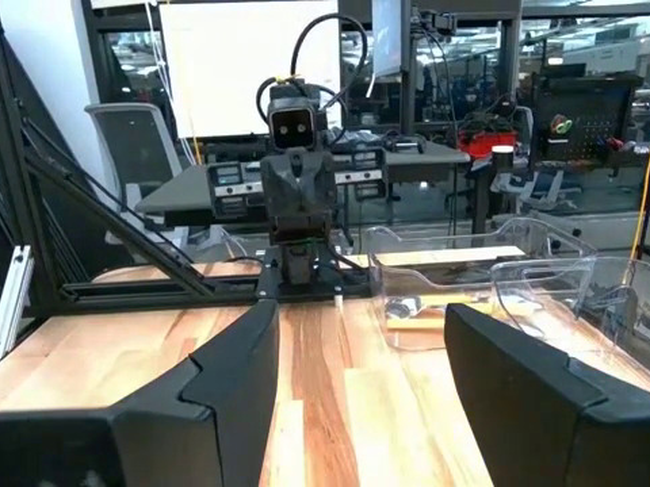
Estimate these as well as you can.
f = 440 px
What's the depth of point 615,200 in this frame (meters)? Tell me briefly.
About 3.39 metres from the camera.
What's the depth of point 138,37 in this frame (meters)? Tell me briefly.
About 3.30 metres from the camera.
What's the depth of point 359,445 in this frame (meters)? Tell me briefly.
About 0.37 metres from the camera.
